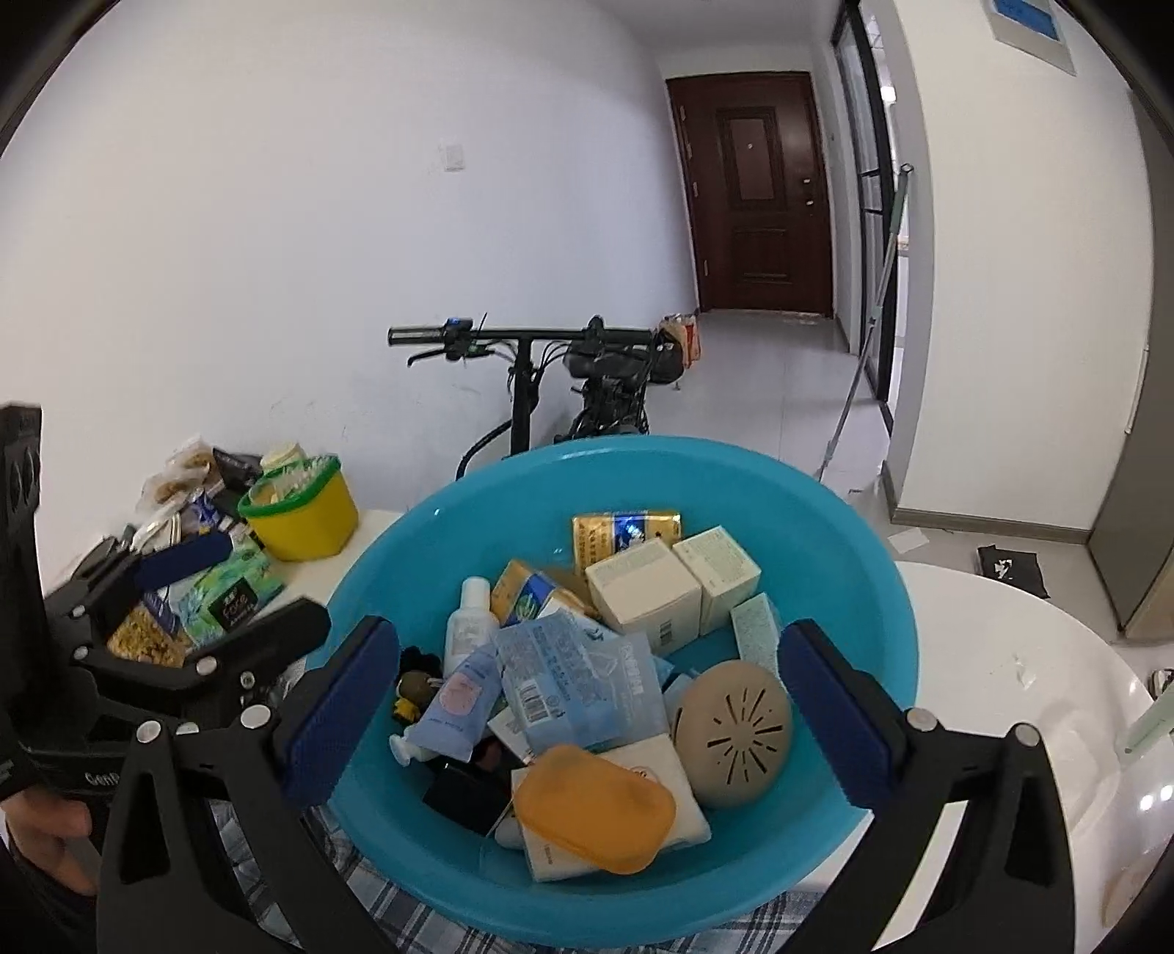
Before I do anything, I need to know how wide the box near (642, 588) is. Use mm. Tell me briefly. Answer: 63 millimetres, roughly.
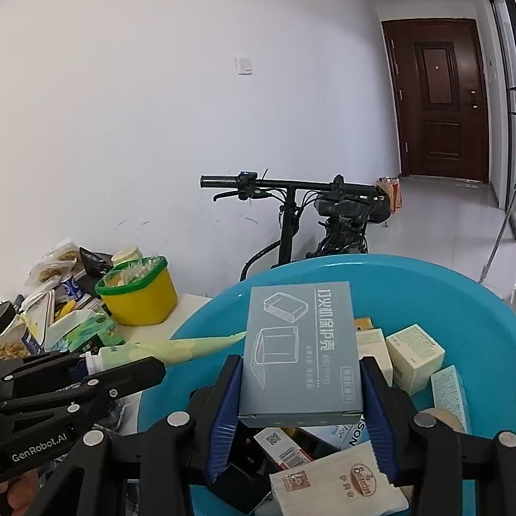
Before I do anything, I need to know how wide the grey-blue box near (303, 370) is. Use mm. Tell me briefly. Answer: 45 millimetres, roughly.
